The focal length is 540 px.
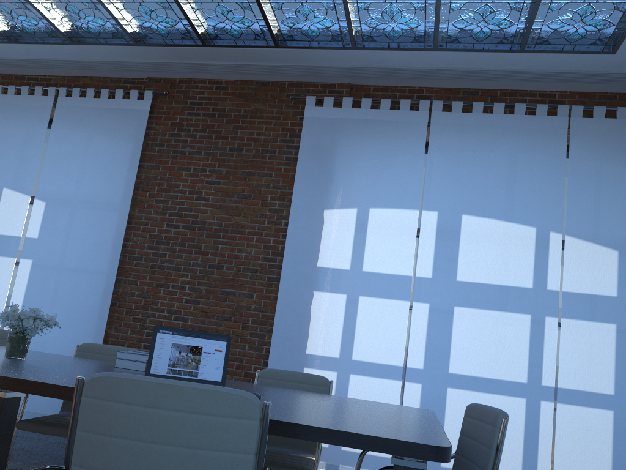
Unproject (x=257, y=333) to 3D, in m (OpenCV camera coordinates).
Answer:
(-0.57, 0.78, 5.51)

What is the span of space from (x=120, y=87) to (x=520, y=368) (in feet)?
17.7

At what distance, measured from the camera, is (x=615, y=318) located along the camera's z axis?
16.0 ft

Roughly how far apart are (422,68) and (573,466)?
3932 millimetres

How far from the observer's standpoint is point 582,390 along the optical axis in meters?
4.80

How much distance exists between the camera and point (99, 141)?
6.23 meters

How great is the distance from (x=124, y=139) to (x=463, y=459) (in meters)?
5.12

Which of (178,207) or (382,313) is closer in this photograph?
(382,313)

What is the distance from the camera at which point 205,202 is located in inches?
233

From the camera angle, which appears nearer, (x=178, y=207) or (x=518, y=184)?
(x=518, y=184)

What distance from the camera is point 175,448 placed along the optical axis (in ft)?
4.87

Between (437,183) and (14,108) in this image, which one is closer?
(437,183)

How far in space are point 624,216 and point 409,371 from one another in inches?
96.6

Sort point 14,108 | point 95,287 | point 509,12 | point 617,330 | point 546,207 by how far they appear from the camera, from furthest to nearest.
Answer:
point 14,108, point 95,287, point 546,207, point 617,330, point 509,12

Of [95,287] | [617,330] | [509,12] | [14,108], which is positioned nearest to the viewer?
[509,12]

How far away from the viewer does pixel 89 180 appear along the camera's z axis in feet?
20.2

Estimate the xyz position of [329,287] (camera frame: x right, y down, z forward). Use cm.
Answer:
(17, 31, 539)

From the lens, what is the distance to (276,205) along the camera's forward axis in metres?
5.76

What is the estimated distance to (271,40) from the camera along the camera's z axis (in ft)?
17.4

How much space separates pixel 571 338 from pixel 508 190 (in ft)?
4.91

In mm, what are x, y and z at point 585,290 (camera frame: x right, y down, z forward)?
(2499, 314, 4959)

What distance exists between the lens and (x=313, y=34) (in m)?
5.13

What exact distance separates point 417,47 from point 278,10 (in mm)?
1343
